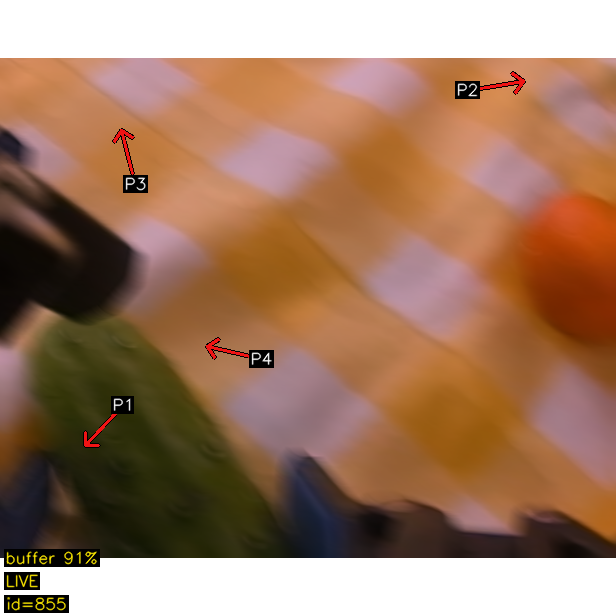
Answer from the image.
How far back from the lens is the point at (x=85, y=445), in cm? 12.6 centimetres, roughly.
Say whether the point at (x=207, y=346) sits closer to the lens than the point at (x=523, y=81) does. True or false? True.
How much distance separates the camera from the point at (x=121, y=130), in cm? I'd estimate 22.3 centimetres.
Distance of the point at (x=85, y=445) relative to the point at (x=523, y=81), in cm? That's roughly 21.6 centimetres.
